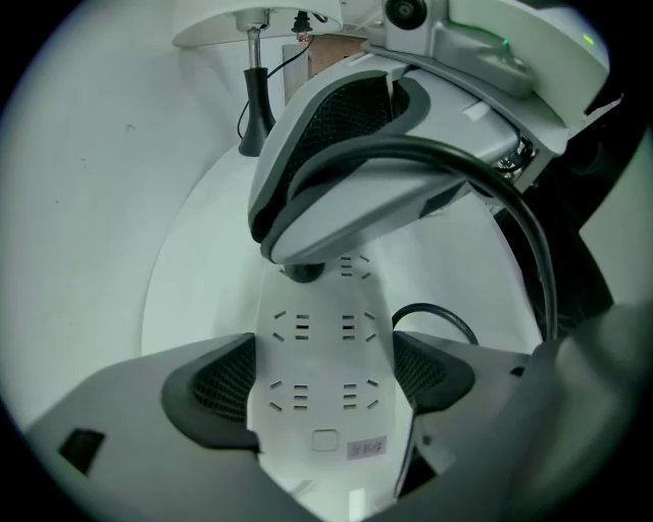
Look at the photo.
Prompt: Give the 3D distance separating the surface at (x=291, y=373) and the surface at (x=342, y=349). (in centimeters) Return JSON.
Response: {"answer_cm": 3.3}

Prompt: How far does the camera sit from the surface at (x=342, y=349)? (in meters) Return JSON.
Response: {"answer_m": 0.082}

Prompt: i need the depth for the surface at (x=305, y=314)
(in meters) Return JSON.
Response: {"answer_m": 0.088}

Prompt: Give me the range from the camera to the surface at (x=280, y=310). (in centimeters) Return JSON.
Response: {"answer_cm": 8.9}

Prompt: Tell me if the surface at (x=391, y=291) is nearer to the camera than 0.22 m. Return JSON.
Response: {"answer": true}

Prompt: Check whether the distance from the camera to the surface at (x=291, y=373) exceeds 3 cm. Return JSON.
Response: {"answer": true}

